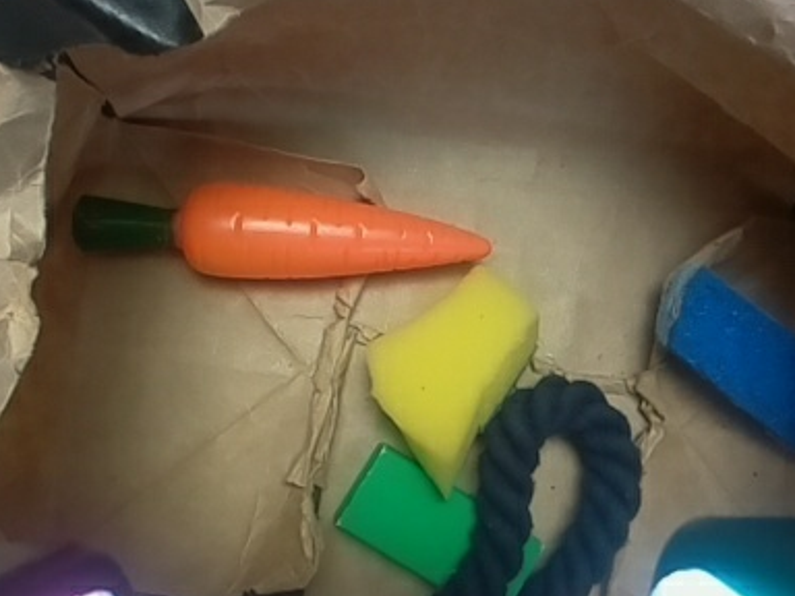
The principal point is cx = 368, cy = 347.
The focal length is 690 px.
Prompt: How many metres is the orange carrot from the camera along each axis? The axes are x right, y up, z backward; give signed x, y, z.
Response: (-0.018, 0.034, -0.209)

